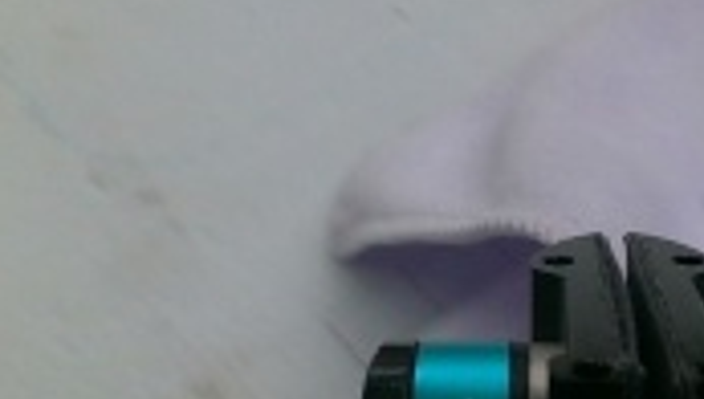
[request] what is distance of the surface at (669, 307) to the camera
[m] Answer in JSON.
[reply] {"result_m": 0.086}
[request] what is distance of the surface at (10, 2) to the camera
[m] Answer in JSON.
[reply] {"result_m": 0.265}
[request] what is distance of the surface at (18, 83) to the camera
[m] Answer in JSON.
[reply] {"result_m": 0.242}
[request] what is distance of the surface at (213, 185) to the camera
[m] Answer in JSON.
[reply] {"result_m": 0.213}
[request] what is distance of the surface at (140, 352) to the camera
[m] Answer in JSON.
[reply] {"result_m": 0.185}
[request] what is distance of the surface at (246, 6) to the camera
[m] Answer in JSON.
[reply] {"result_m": 0.255}
